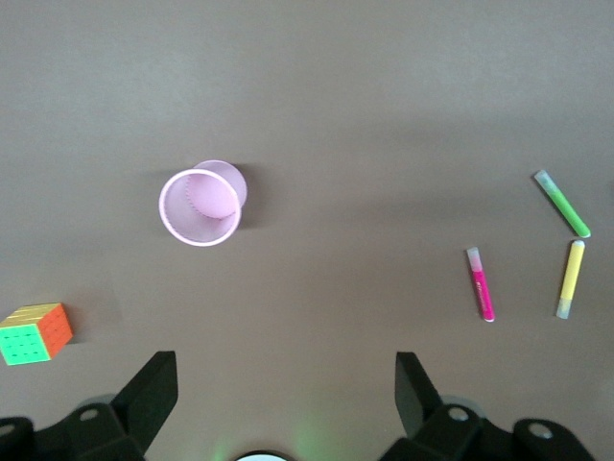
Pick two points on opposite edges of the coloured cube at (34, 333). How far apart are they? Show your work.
True size ≈ 8.4 cm
Edges: (31, 305), (38, 361)
Size in the image = √((38 - 31)² + (361 - 305)²) = 56 px
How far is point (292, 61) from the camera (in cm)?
46.2
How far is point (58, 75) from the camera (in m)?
0.455
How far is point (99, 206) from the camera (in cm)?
51.1
